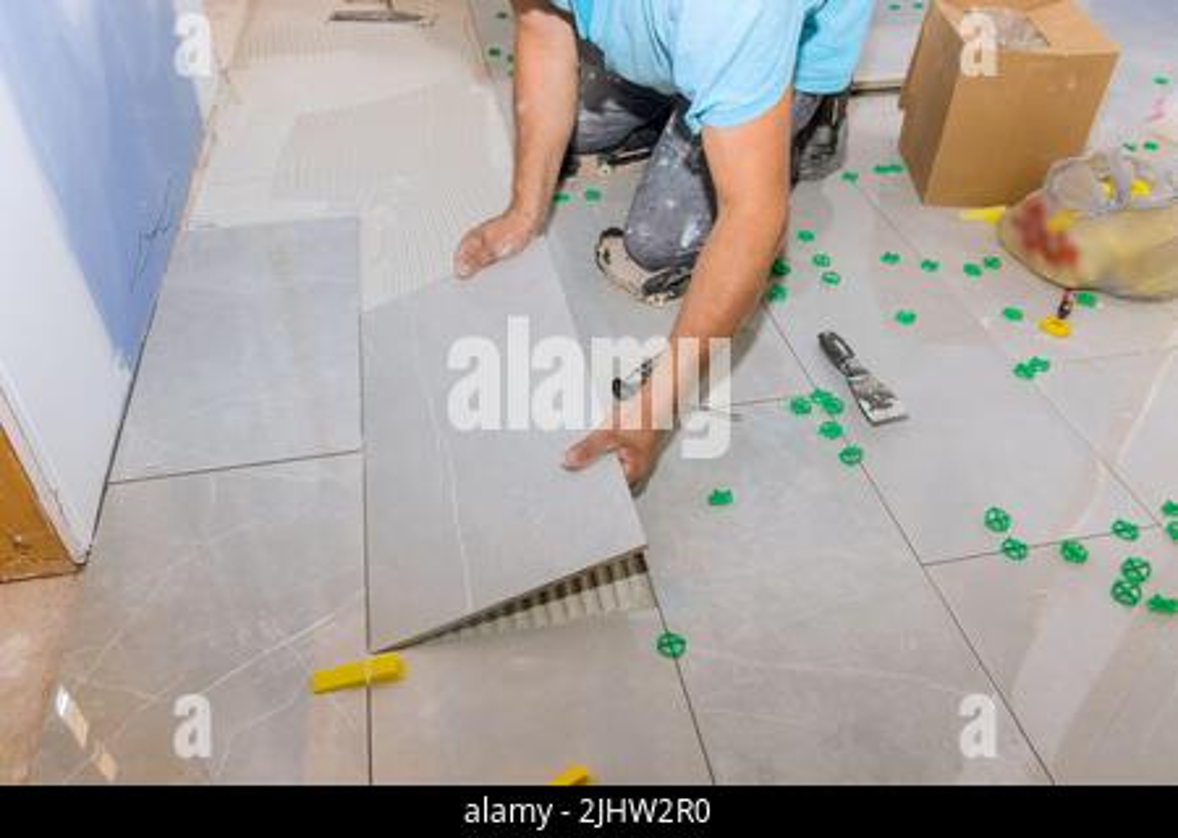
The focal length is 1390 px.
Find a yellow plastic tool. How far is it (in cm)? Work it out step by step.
Location: (359, 674)
Opposite edges: (312, 684), (404, 663)
Apparent size = sqrt((404 - 312)^2 + (684 - 663)^2) = 94 px
Real size ≈ 10.4 cm
Distance = focal length * real size / apparent size = 1390 * 10.4 / 94 = 153.8 cm
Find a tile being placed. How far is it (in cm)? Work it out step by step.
Location: (475, 451)
Opposite edges: (475, 614), (485, 273)
Apparent size = sqrt((485 - 475)^2 + (614 - 273)^2) = 341 px
Real size ≈ 41.4 cm
Distance = focal length * real size / apparent size = 1390 * 41.4 / 341 = 168.8 cm
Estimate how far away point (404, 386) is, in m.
1.814
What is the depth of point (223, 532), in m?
1.678
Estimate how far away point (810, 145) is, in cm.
229.2
